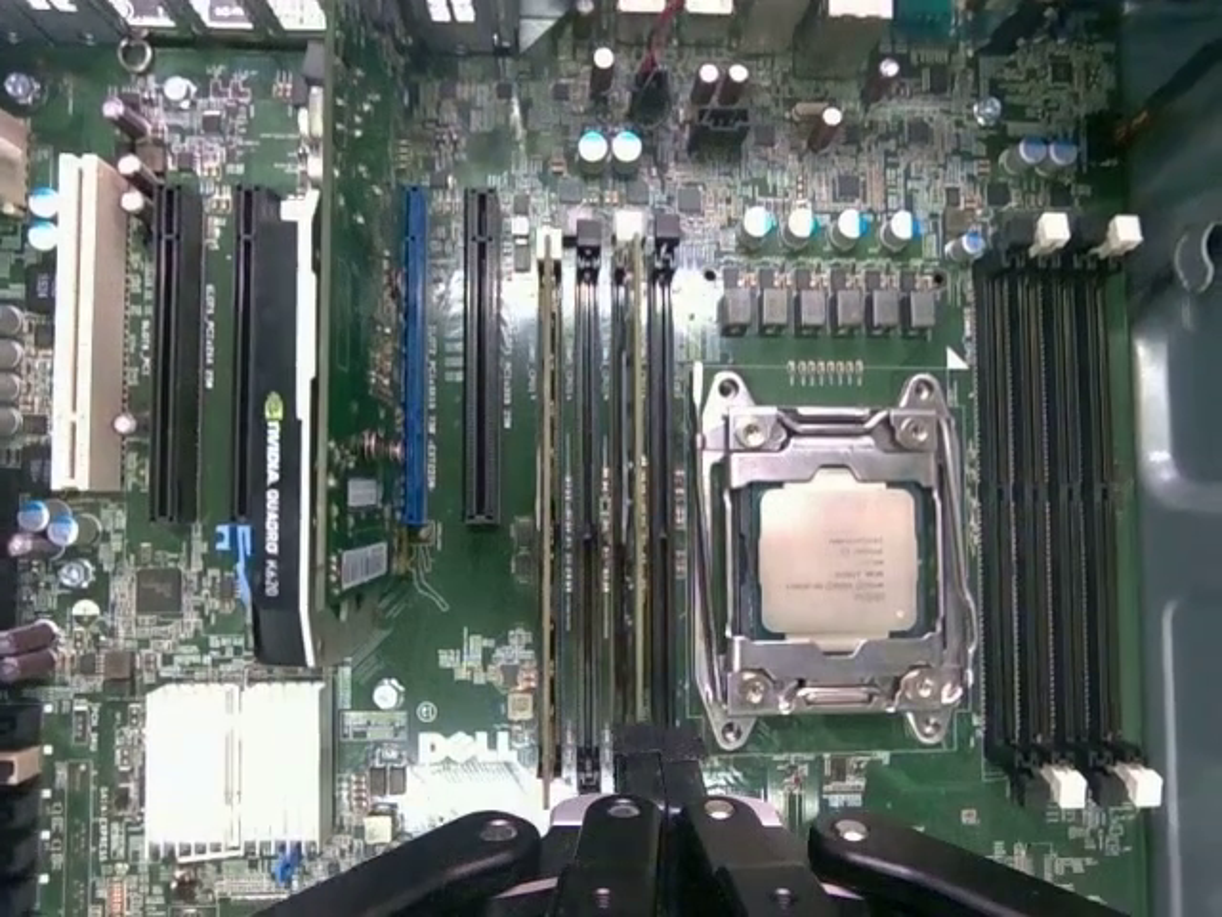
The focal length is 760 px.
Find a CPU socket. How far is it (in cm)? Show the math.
Position in the image: (829, 554)
Edge pixels: (691, 559), (966, 549)
Size in the image = √((966 - 691)² + (559 - 549)²) = 275 px
Actual size ≈ 7.6 cm
Depth = focal length × actual size / size in the image = 760 × 7.6 / 275 = 21.0 cm
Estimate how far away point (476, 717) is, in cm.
20.4
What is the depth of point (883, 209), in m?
0.22
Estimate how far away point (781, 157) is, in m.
0.21
